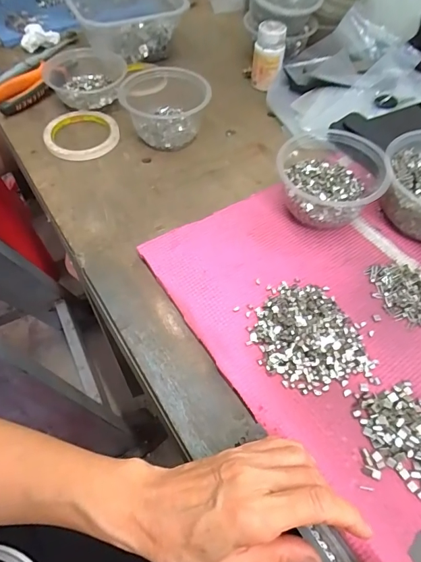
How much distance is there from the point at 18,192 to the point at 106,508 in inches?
51.98

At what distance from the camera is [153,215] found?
459 mm

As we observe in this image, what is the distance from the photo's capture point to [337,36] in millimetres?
611

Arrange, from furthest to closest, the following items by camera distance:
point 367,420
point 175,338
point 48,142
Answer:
point 48,142 → point 175,338 → point 367,420

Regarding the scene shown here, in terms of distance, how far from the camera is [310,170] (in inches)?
17.38

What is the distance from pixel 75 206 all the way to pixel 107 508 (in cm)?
32.9

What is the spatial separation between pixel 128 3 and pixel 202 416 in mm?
734

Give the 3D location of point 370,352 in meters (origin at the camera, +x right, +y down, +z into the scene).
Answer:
(0.144, 0.065, 0.354)

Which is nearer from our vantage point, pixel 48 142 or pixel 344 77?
pixel 48 142

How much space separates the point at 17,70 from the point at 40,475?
0.576m

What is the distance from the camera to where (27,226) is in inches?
52.10

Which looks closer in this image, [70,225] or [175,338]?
[175,338]

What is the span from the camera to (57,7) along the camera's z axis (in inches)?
27.98

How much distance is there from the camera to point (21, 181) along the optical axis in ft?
4.270

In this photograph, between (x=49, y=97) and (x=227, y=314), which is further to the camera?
(x=49, y=97)

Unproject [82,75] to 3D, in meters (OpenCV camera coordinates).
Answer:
(-0.188, -0.302, 0.576)

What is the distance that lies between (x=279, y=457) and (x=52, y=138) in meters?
0.476

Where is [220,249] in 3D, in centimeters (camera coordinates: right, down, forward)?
(1.1, -3.3, 41.8)

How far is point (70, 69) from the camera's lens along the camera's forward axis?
0.599 metres

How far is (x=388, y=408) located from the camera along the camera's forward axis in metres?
0.321

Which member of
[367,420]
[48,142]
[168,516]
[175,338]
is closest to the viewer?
[168,516]

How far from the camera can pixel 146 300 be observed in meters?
0.395

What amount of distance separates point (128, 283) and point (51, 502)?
0.681 feet
